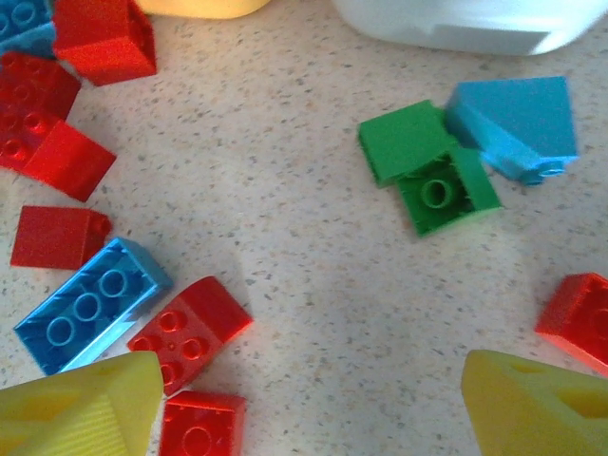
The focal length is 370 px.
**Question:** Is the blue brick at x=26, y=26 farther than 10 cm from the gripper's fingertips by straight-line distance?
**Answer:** yes

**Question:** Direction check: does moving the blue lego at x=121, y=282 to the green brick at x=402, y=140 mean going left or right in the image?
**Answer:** right

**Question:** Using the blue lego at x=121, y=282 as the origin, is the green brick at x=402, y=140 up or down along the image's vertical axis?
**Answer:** up

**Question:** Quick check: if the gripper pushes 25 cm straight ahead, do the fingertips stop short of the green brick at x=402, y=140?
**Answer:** no

